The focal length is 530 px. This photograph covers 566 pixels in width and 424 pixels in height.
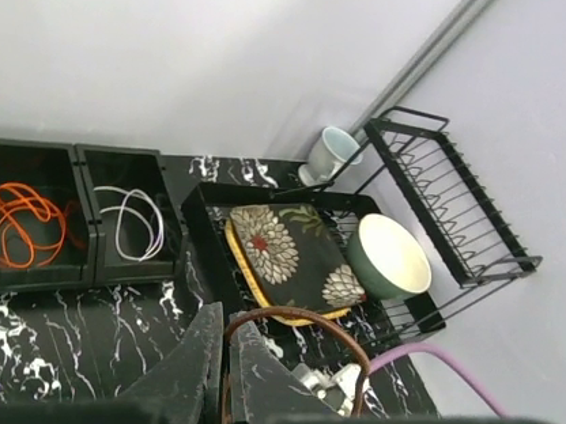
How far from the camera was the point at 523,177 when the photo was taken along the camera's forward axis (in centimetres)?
81.0

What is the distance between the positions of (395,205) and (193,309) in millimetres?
458

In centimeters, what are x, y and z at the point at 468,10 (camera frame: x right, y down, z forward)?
(27.7, -30.2, 84.7)

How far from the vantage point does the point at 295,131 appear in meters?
0.956

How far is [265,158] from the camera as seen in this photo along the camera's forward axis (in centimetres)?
98.8

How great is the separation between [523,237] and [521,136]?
147 mm

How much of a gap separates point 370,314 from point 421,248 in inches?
5.69

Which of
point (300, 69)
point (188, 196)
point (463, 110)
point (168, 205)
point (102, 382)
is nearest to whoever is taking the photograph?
point (102, 382)

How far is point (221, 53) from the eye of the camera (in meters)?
0.726

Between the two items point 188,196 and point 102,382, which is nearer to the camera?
point 102,382

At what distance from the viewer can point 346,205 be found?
3.260 feet

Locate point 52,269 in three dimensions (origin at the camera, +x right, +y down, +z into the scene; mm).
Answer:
(-261, 65, 577)

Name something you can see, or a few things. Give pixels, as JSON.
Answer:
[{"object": "brown cable", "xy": [304, 314]}]

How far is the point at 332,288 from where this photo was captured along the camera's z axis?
2.685ft

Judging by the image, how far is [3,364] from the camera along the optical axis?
1.723 ft

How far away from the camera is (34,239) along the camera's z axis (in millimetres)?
630

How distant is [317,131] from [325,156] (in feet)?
0.187

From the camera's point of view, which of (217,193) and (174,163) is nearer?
(217,193)
